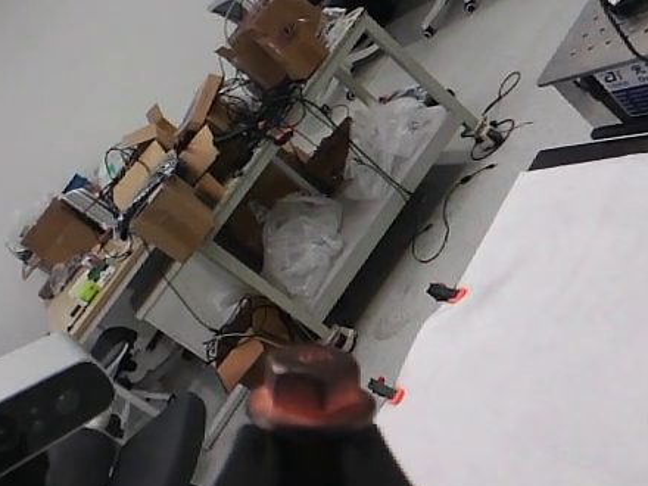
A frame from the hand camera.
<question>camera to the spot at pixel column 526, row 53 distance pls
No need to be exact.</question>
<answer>around 3.1 meters</answer>
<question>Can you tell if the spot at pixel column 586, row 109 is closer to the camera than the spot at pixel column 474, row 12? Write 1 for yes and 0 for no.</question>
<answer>1</answer>
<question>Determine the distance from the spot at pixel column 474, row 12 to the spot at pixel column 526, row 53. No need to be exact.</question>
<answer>around 1.0 meters</answer>
